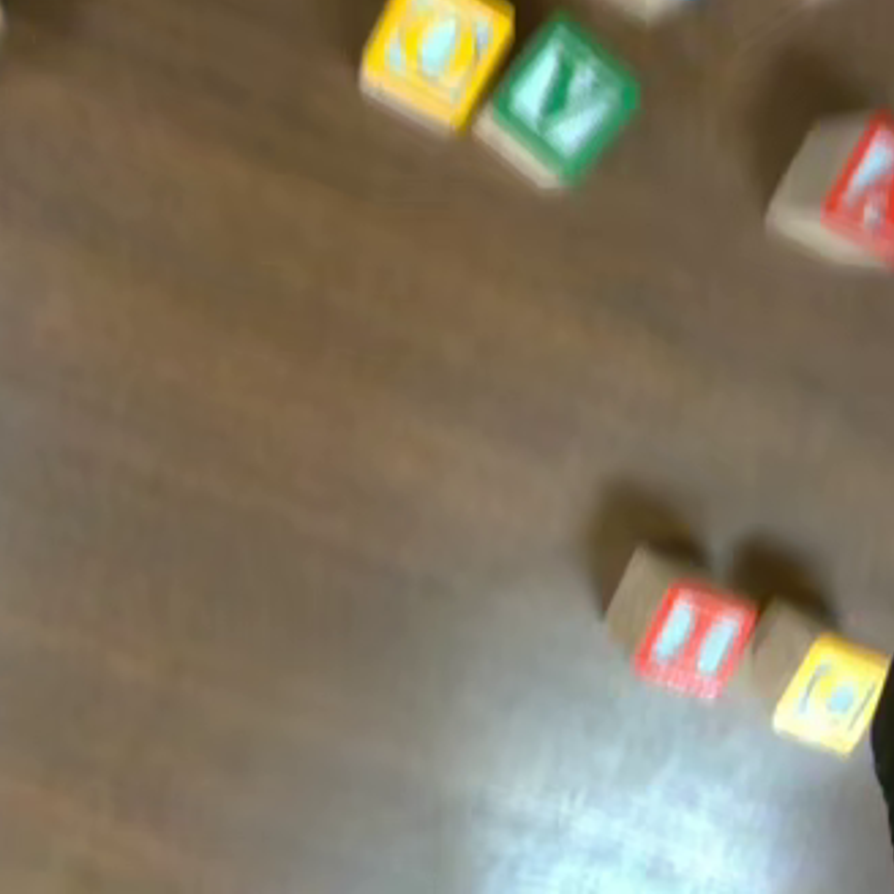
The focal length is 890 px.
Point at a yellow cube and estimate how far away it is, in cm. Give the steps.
Position in the image: (829, 701)
Endpoints: (813, 742), (852, 644)
Apparent size = sqrt((852 - 813)^2 + (742 - 644)^2) = 105 px
Physical size ≈ 3.4 cm
Depth = focal length * physical size / apparent size = 890 * 3.4 / 105 = 28.8 cm
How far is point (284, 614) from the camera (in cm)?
28.8
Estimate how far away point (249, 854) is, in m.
0.306
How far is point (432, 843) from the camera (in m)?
0.309
